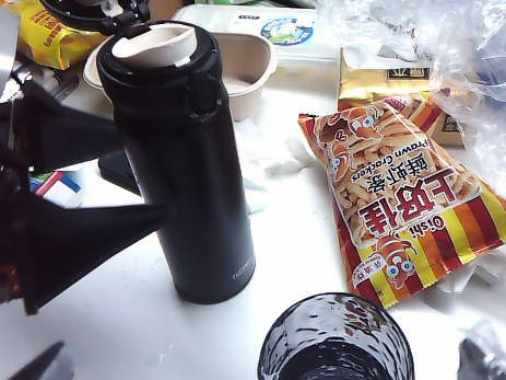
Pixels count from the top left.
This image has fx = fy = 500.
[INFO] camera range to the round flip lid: 27.3 cm
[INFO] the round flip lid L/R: left
